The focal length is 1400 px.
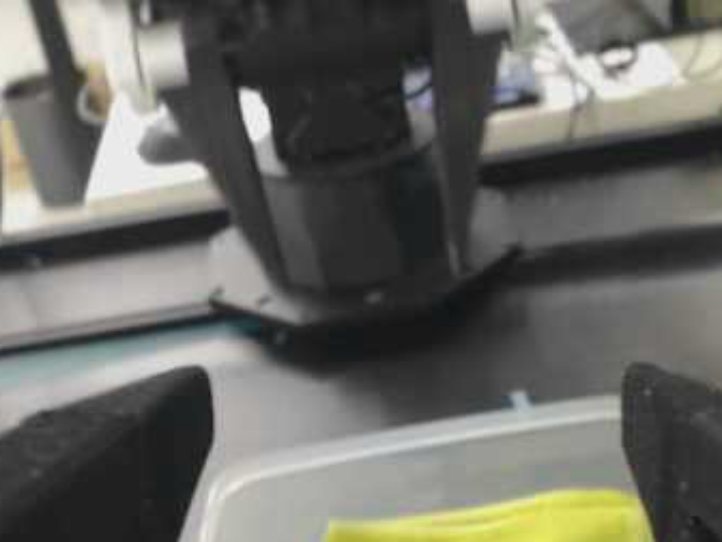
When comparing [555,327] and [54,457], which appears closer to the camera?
[54,457]

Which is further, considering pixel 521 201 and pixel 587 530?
pixel 521 201

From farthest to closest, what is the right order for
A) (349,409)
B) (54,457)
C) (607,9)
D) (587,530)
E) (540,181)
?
(607,9) > (540,181) > (349,409) > (587,530) > (54,457)

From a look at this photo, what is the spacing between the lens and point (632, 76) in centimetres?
123.4

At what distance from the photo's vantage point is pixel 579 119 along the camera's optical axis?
1.200 meters

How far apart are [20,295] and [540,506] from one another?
1.542 ft

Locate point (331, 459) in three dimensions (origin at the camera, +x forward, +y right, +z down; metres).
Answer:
(0.597, -0.012, 0.081)

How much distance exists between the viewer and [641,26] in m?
1.340

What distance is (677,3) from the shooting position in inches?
43.61

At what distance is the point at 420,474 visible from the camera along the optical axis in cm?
60.0

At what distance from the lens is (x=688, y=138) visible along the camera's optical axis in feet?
3.136

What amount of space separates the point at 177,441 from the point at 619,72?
3.766ft

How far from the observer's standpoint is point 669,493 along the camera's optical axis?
0.136 metres

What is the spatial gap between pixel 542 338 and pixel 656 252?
106 mm

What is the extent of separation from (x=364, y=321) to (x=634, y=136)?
28.4 centimetres

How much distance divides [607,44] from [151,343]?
63.4 centimetres

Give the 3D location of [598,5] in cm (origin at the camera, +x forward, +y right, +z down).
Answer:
(141.0, 23.8, -26.5)

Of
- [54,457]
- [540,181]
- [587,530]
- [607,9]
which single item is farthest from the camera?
[607,9]

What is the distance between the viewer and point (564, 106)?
1.201 m

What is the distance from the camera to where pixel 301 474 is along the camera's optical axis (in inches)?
23.48

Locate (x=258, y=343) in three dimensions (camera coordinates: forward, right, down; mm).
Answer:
(795, -58, 41)

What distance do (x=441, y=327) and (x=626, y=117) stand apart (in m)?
0.489

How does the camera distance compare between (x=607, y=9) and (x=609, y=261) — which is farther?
(x=607, y=9)
